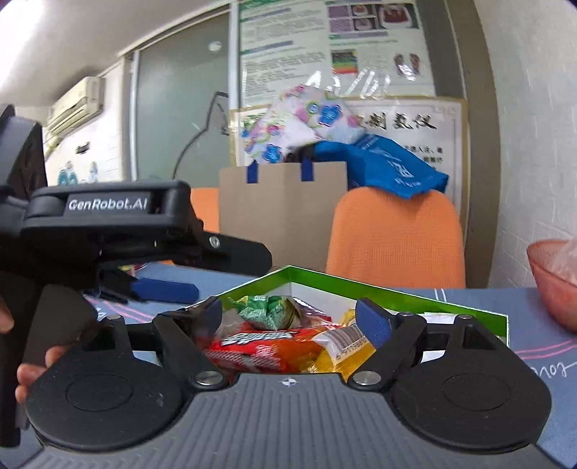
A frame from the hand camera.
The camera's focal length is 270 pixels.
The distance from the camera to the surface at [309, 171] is 782 mm.
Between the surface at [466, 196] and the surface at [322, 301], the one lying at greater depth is the surface at [466, 196].
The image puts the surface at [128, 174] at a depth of 1355 mm.
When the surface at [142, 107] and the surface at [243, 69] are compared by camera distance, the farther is the surface at [142, 107].
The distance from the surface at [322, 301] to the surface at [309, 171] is 536 mm.
